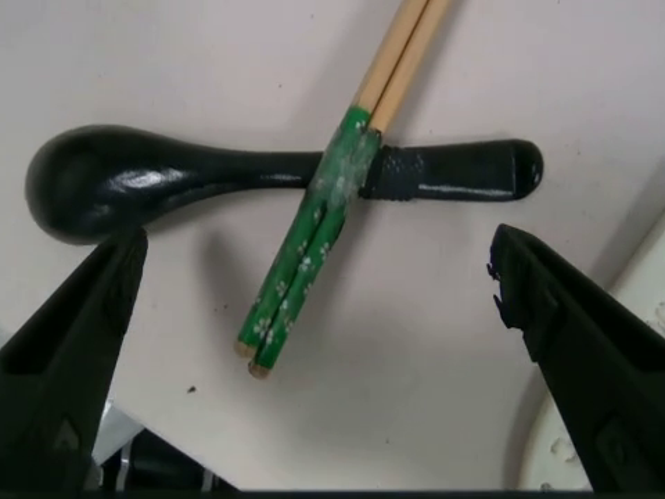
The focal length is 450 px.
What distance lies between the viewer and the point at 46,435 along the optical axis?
6.4 cm

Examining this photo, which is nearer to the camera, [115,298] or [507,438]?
[115,298]

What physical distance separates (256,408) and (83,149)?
0.322 ft

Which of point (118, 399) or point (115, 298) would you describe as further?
point (118, 399)

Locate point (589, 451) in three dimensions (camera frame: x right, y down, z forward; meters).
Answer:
(0.047, 0.037, 0.086)

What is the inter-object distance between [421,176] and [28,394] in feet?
0.375

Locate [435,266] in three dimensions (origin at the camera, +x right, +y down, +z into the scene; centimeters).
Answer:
(3.3, 0.6, 14.9)

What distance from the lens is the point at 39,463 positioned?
0.185 feet

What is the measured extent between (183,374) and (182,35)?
4.70 inches

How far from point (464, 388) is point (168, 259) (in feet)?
0.348

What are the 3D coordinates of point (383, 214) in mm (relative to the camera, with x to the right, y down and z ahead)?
(16, -11, 149)

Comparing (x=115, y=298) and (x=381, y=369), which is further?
(x=381, y=369)

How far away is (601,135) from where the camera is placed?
0.151 m

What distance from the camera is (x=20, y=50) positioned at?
157 mm

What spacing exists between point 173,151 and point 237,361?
70 mm

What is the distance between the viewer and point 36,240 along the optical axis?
15.2 cm

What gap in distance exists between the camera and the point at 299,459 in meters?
0.146

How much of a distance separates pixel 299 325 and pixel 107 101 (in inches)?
4.15

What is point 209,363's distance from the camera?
148 mm

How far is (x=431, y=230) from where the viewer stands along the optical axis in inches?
5.87

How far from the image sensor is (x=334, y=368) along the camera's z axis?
0.147 metres
